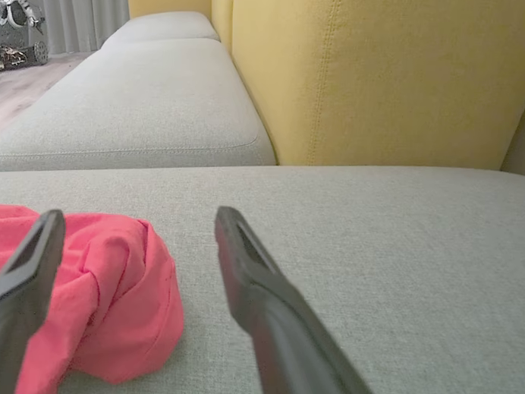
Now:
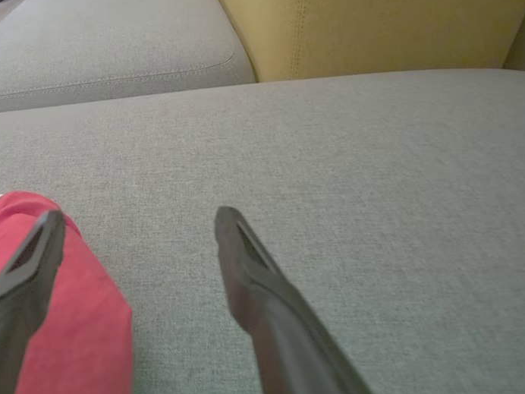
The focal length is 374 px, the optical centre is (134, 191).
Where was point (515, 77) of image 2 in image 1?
[505, 180]
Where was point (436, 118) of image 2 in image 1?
[431, 211]
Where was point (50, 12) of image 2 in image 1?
[96, 85]
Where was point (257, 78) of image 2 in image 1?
[278, 161]
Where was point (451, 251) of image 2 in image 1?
[435, 320]
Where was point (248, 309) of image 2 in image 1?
on the gripper
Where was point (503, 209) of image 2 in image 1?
[480, 290]
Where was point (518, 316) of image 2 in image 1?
[486, 375]
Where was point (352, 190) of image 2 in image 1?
[355, 265]
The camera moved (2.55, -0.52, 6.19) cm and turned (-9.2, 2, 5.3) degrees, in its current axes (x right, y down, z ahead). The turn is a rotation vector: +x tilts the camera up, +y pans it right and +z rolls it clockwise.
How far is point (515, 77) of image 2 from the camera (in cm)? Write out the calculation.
In image 1: (505, 180)
Lens distortion: too large to triangulate
Estimated depth ~ 35.5 cm
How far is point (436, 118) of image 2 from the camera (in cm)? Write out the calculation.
In image 1: (431, 211)
Lens distortion: too large to triangulate
Estimated depth ~ 29.5 cm
